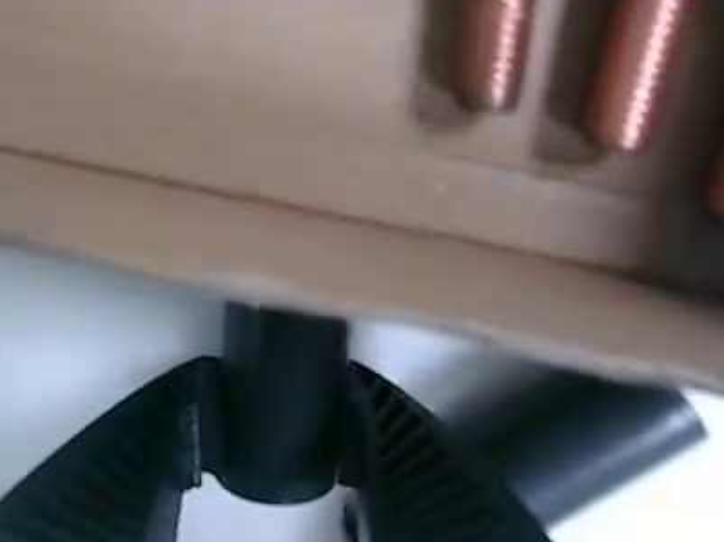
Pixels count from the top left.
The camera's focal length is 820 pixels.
Need depth of the surface at [630, 78] from the camera.
a: 211 millimeters b: 448 millimeters c: 99 millimeters d: 955 millimeters
c
Please tell me the depth of the black sleeve located at [280, 390] as seen from the camera.
a: 169 millimeters b: 113 millimeters c: 75 millimeters
b
From the camera, how far is the surface at [0, 294]?
a: 117 millimeters b: 68 millimeters c: 23 millimeters d: 39 millimeters
a
Depth to the surface at [472, 535], please.
a: 92 millimeters b: 179 millimeters c: 349 millimeters
a
What depth does the camera see the surface at [229, 245] at?
a: 84 millimeters b: 163 millimeters
a
Compute the depth of the surface at [189, 26] in camera coordinates.
a: 108 millimeters b: 228 millimeters c: 481 millimeters d: 1013 millimeters
a
